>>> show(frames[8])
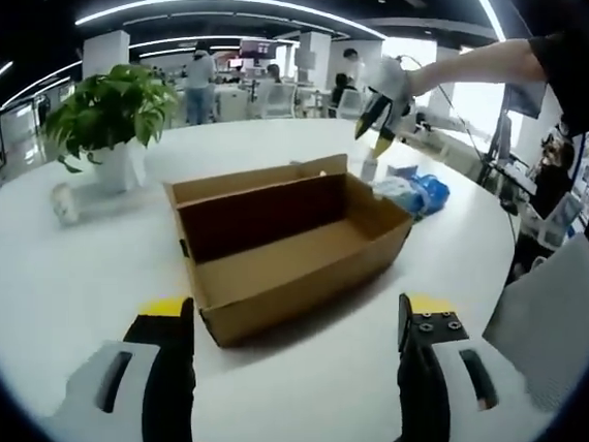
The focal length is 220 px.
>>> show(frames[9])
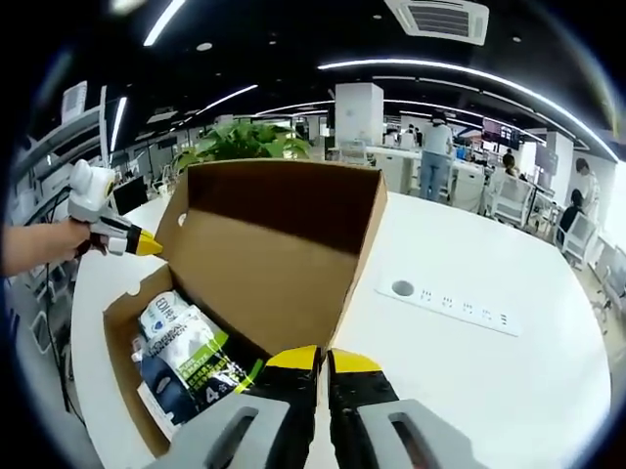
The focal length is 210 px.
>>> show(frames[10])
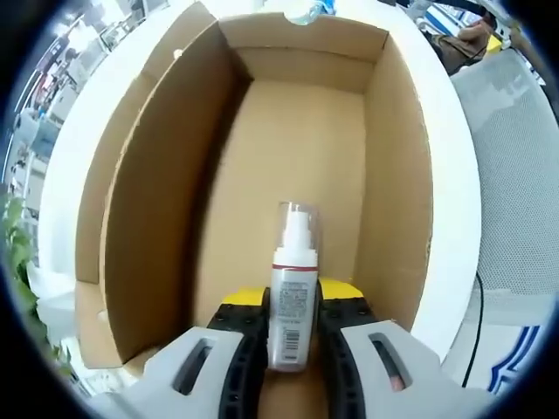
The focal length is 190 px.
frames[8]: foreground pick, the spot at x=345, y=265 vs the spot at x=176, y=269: the spot at x=345, y=265
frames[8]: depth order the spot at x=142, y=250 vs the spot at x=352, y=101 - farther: the spot at x=352, y=101
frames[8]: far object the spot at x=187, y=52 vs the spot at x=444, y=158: the spot at x=187, y=52
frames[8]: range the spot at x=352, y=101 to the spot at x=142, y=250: 3281 mm
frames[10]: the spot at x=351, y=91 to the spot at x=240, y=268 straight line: 211 mm
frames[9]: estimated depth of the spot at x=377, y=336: 267 mm
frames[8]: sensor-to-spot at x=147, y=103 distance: 376 mm
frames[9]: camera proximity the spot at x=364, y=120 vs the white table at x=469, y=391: the white table at x=469, y=391
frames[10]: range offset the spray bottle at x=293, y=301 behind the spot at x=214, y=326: 37 mm
